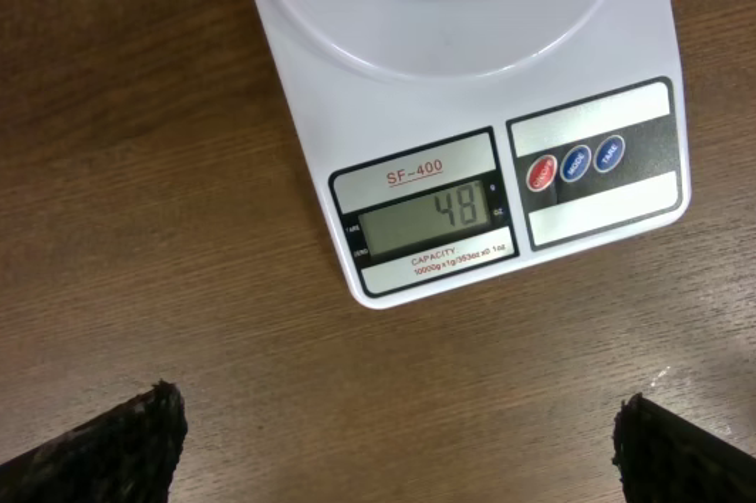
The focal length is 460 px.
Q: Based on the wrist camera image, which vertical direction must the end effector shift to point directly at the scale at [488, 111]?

Up

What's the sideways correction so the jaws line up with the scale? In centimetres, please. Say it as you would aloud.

Three centimetres right

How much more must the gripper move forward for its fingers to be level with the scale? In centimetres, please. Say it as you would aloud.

Twelve centimetres

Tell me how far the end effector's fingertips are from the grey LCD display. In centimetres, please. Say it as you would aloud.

Eleven centimetres

